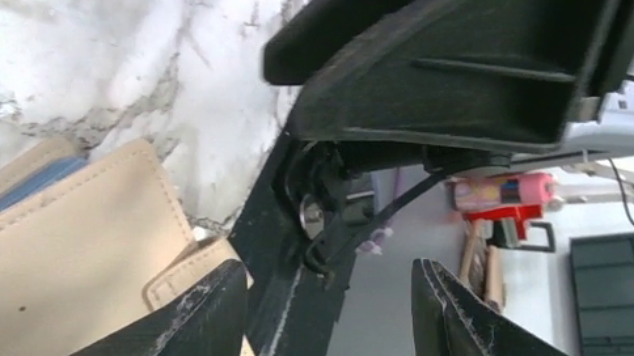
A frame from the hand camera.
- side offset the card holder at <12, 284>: left by 8.3cm
